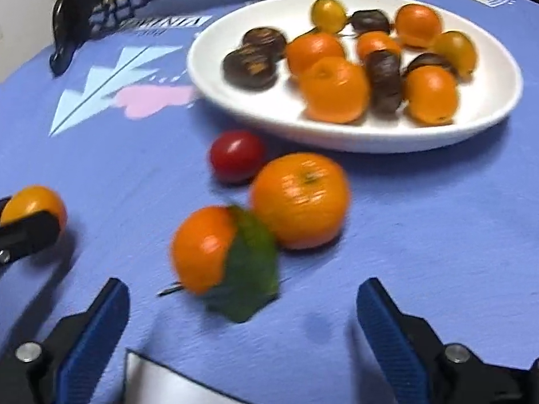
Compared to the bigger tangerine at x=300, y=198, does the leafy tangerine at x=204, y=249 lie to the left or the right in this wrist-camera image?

Left

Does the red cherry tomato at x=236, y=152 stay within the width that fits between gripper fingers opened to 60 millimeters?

Yes

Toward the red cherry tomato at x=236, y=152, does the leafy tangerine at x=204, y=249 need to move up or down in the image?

Up

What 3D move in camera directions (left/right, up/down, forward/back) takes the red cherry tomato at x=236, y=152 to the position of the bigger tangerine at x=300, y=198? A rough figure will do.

Right: 27 millimeters, down: 23 millimeters and back: 40 millimeters

